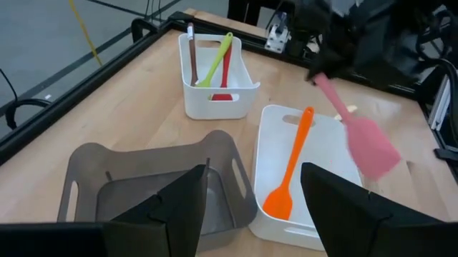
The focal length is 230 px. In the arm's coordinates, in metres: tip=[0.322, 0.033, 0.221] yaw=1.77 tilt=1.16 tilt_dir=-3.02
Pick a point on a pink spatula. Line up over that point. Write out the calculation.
Pink spatula: pixel (358, 128)
Where the gripper would land: below the picture
Error right in the picture ≈ 0.112 m
Error up in the picture ≈ 0.086 m
Picture right, in the arm's axes = (cos(yaw), sin(yaw)) = (cos(1.77), sin(1.77)) = (-0.198, 0.980)
Picture up, in the arm's axes = (-sin(yaw), cos(yaw)) = (-0.980, -0.198)
Move = error right × picture right + error up × picture up = 0.112 × (-0.198, 0.980) + 0.086 × (-0.980, -0.198) = (-0.106, 0.093) m
New position = tip + move = (0.322, 0.033) + (-0.106, 0.093) = (0.216, 0.126) m
Length of the move = √((-0.106)² + 0.093²) = 0.141 m
Lined up before the move (within 0.02 m)? 0.141 ≥ 0.02, so no
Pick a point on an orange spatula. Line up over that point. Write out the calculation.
Orange spatula: pixel (290, 168)
Where the gripper would land: below the picture
Error right in the picture ≈ 0.110 m
Error up in the picture ≈ 0.144 m
Picture right, in the arm's axes = (cos(yaw), sin(yaw)) = (cos(1.77), sin(1.77)) = (-0.198, 0.980)
Picture up, in the arm's axes = (-sin(yaw), cos(yaw)) = (-0.980, -0.198)
Move = error right × picture right + error up × picture up = 0.110 × (-0.198, 0.980) + 0.144 × (-0.980, -0.198) = (-0.163, 0.079) m
New position = tip + move = (0.322, 0.033) + (-0.163, 0.079) = (0.159, 0.112) m
Length of the move = √((-0.163)² + 0.079²) = 0.181 m
Lined up before the move (within 0.02 m)? 0.181 ≥ 0.02, so no
